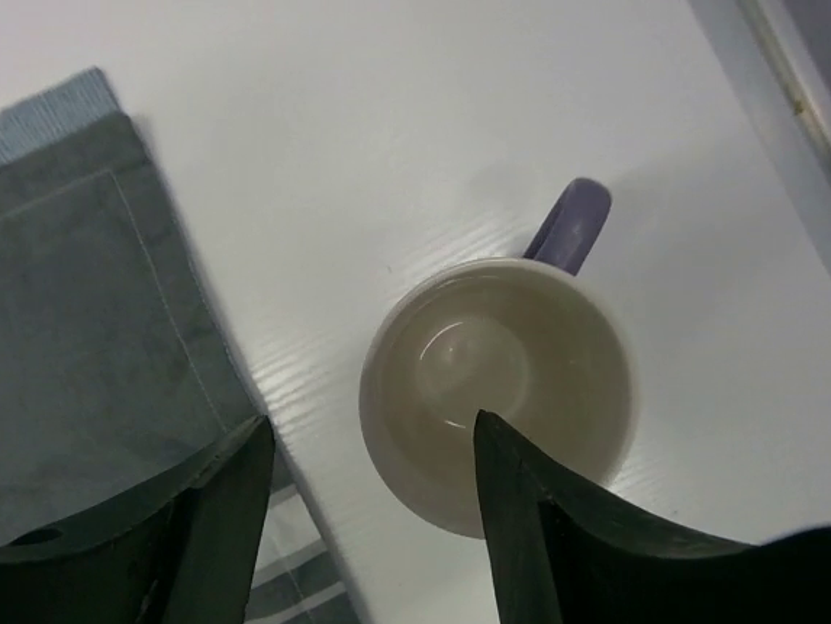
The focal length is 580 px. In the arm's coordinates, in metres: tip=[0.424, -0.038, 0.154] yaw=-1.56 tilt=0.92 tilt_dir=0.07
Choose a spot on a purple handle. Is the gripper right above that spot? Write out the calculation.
Purple handle: pixel (573, 227)
Where the gripper would land: (384, 417)
Gap right in the picture ≈ 0.068 m
Gap up in the picture ≈ 0.067 m
Picture right, in the arm's axes = (cos(yaw), sin(yaw)) = (cos(-1.56), sin(-1.56)) = (0.011, -1.000)
Picture up, in the arm's axes = (-sin(yaw), cos(yaw)) = (1.000, 0.011)
Move = gap right × picture right + gap up × picture up = 0.068 × (0.011, -1.000) + 0.067 × (1.000, 0.011) = (0.068, -0.067) m
Goal = tip + move = (0.424, -0.038) + (0.068, -0.067) = (0.492, -0.105) m
Length of the move = √(0.068² + (-0.067)²) = 0.095 m
Lined up (within 0.02 m)? 0.095 ≥ 0.02, so no
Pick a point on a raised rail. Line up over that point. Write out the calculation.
Raised rail: pixel (788, 84)
Where the gripper would land: (384, 417)
Gap right in the picture ≈ 0.182 m
Gap up in the picture ≈ 0.147 m
Picture right, in the arm's axes = (cos(yaw), sin(yaw)) = (cos(-1.56), sin(-1.56)) = (0.011, -1.000)
Picture up, in the arm's axes = (-sin(yaw), cos(yaw)) = (1.000, 0.011)
Move = gap right × picture right + gap up × picture up = 0.182 × (0.011, -1.000) + 0.147 × (1.000, 0.011) = (0.149, -0.180) m
Goal = tip + move = (0.424, -0.038) + (0.149, -0.180) = (0.573, -0.218) m
Length of the move = √(0.149² + (-0.180)²) = 0.234 m
Already lined up (within 0.02 m)? 0.234 ≥ 0.02, so no
